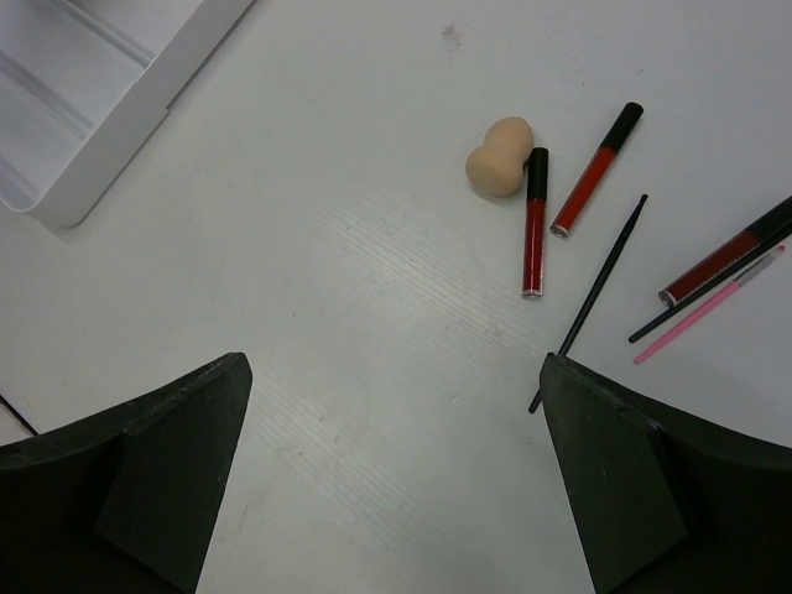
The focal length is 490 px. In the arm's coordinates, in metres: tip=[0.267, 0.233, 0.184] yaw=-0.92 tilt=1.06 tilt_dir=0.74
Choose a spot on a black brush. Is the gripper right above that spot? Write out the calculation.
Black brush: at (600, 284)
Where the gripper would land: (441, 380)
Gap right in the image: about 0.105 m
Gap up in the image: about 0.061 m
Image right, in the arm's axes = (cos(yaw), sin(yaw)) = (cos(-0.92), sin(-0.92)) = (0.606, -0.796)
Image up, in the arm's axes = (-sin(yaw), cos(yaw)) = (0.796, 0.606)
Move = gap right * image right + gap up * image up = 0.105 * (0.606, -0.796) + 0.061 * (0.796, 0.606) = (0.112, -0.047) m
Goal = tip + move = (0.267, 0.233) + (0.112, -0.047) = (0.379, 0.186) m
Distance to move = sqrt(0.112^2 + (-0.047)^2) = 0.121 m
Lined up (within 0.02 m)? 0.121 >= 0.02, so no
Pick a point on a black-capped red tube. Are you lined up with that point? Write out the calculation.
Black-capped red tube: at (535, 223)
Where the gripper would land: (441, 380)
Gap right in the image: about 0.065 m
Gap up in the image: about 0.102 m
Image right, in the arm's axes = (cos(yaw), sin(yaw)) = (cos(-0.92), sin(-0.92)) = (0.606, -0.796)
Image up, in the arm's axes = (-sin(yaw), cos(yaw)) = (0.796, 0.606)
Move = gap right * image right + gap up * image up = 0.065 * (0.606, -0.796) + 0.102 * (0.796, 0.606) = (0.121, 0.010) m
Goal = tip + move = (0.267, 0.233) + (0.121, 0.010) = (0.388, 0.243) m
Distance to move = sqrt(0.121^2 + 0.010^2) = 0.121 m
Lined up (within 0.02 m)? 0.121 >= 0.02, so no
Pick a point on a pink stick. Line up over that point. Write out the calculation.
Pink stick: at (698, 317)
Where the gripper would land: (441, 380)
Gap right in the image: about 0.163 m
Gap up in the image: about 0.037 m
Image right, in the arm's axes = (cos(yaw), sin(yaw)) = (cos(-0.92), sin(-0.92)) = (0.606, -0.796)
Image up, in the arm's axes = (-sin(yaw), cos(yaw)) = (0.796, 0.606)
Move = gap right * image right + gap up * image up = 0.163 * (0.606, -0.796) + 0.037 * (0.796, 0.606) = (0.128, -0.107) m
Goal = tip + move = (0.267, 0.233) + (0.128, -0.107) = (0.395, 0.126) m
Distance to move = sqrt(0.128^2 + (-0.107)^2) = 0.167 m
Lined up to begin with (within 0.02 m)? 0.167 >= 0.02, so no
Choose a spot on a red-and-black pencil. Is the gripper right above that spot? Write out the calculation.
Red-and-black pencil: at (724, 262)
Where the gripper would land: (441, 380)
Gap right in the image: about 0.179 m
Gap up in the image: about 0.070 m
Image right, in the arm's axes = (cos(yaw), sin(yaw)) = (cos(-0.92), sin(-0.92)) = (0.606, -0.796)
Image up, in the arm's axes = (-sin(yaw), cos(yaw)) = (0.796, 0.606)
Move = gap right * image right + gap up * image up = 0.179 * (0.606, -0.796) + 0.070 * (0.796, 0.606) = (0.164, -0.100) m
Goal = tip + move = (0.267, 0.233) + (0.164, -0.100) = (0.431, 0.133) m
Distance to move = sqrt(0.164^2 + (-0.100)^2) = 0.192 m
Lined up (within 0.02 m)? 0.192 >= 0.02, so no
